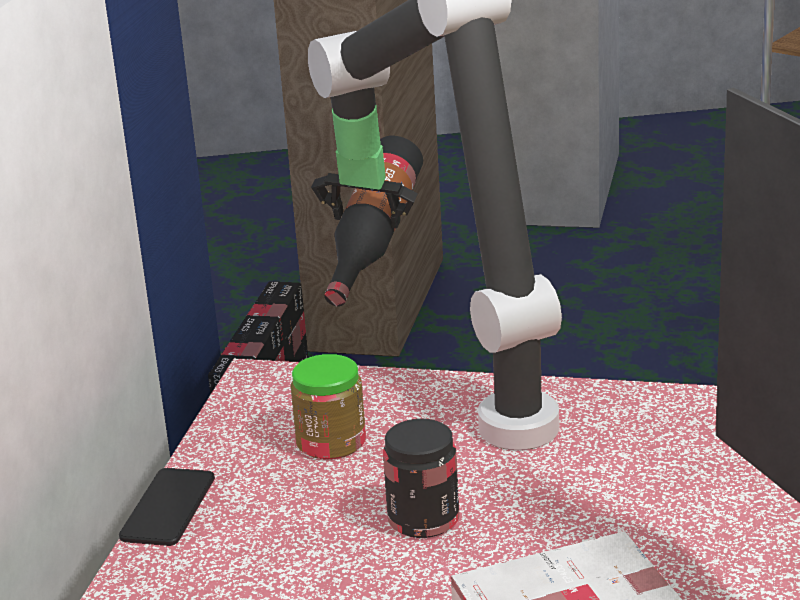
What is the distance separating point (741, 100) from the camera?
4.884 feet

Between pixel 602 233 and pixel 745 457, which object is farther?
pixel 602 233

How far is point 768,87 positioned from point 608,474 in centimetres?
107.6

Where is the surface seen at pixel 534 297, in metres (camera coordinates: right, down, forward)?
(0.157, -0.003, 1.892)

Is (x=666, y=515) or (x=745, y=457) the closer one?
(x=745, y=457)

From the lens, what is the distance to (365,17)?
332.1 centimetres

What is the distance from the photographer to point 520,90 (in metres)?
4.111

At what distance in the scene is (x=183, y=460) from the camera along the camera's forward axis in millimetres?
1976

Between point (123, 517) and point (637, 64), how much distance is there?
3.110m

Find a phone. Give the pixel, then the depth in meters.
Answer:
[167, 507], 1.871 meters

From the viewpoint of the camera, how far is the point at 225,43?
472.5cm

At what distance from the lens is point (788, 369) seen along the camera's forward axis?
1520 millimetres

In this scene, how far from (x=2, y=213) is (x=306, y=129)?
1.726 m

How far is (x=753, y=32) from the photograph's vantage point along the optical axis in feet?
16.039

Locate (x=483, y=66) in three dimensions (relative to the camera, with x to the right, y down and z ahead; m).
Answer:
(0.094, -0.264, 1.829)

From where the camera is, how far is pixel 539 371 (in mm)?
1942

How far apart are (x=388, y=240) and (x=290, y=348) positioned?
4.175 ft

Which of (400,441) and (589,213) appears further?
(589,213)
